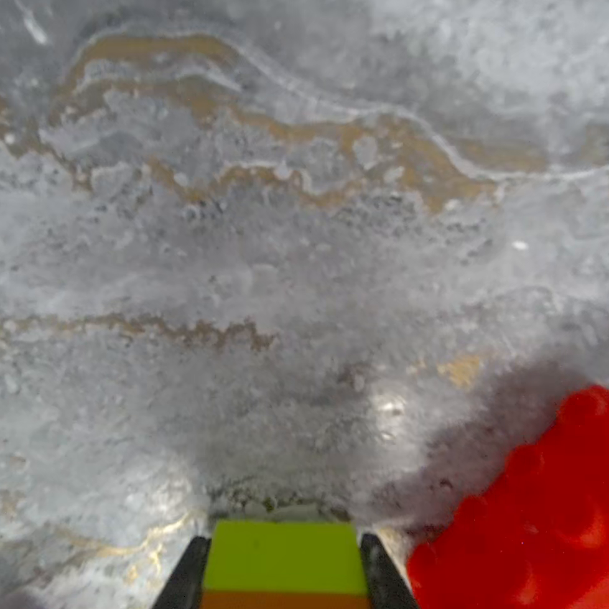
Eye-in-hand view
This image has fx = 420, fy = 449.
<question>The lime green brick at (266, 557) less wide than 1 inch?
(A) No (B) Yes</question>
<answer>B</answer>
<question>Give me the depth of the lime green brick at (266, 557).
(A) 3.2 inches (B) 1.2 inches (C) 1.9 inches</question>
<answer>A</answer>
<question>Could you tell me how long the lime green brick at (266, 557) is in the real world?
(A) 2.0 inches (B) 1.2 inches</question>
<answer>B</answer>
